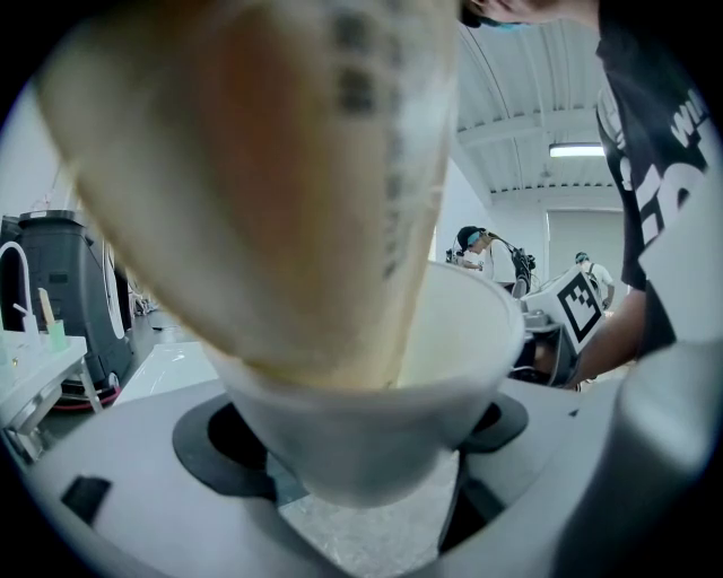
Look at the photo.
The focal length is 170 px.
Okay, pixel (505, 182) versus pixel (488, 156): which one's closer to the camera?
Pixel (488, 156).
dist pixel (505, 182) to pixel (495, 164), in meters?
0.66 metres.
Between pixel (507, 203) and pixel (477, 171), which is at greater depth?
Pixel (507, 203).
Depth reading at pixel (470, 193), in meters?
2.98 metres.
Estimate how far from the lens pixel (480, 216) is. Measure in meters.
2.91 metres.
